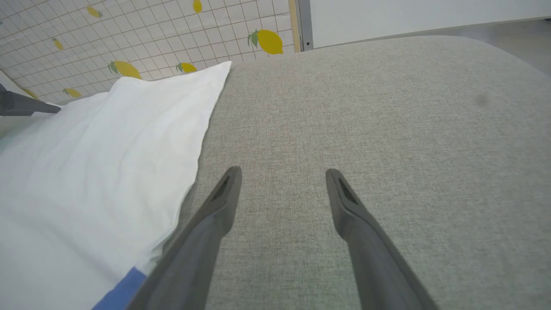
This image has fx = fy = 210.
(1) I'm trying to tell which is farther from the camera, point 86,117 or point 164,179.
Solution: point 86,117
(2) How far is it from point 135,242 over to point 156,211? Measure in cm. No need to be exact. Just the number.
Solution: 2
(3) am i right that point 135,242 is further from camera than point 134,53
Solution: no
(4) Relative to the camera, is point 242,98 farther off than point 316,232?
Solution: yes
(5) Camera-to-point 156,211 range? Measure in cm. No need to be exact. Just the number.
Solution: 16
